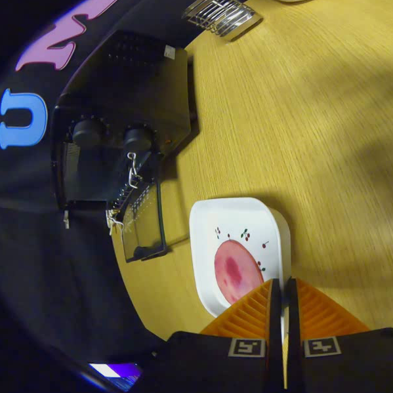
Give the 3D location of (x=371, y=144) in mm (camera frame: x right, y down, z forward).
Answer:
(113, -41, 101)

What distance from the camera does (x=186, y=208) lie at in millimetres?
298

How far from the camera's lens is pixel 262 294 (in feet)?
0.38

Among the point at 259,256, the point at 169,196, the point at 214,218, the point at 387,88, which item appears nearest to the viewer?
the point at 387,88

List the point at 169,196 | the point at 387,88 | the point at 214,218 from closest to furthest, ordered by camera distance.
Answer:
the point at 387,88
the point at 214,218
the point at 169,196

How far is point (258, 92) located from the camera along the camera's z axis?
19.4 cm

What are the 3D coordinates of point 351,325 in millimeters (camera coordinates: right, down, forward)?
(58, 69, 58)

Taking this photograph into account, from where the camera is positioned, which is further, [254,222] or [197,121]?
[197,121]

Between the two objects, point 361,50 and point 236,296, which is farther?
point 236,296

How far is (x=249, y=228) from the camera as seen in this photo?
178 millimetres

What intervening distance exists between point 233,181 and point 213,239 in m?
0.08

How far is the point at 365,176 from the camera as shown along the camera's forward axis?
105mm

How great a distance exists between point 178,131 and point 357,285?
0.27 meters

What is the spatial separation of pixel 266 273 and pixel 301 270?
29mm

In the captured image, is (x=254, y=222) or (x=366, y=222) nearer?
(x=366, y=222)

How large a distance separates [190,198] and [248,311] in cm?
20.5

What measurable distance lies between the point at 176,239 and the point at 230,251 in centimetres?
14.2

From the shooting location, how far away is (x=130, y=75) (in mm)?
252

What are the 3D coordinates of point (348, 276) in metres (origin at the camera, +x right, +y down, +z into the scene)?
(0.100, 0.069, 0.112)

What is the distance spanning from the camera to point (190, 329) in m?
0.34

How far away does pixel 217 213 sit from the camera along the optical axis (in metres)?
0.22

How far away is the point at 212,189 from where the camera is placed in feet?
0.80
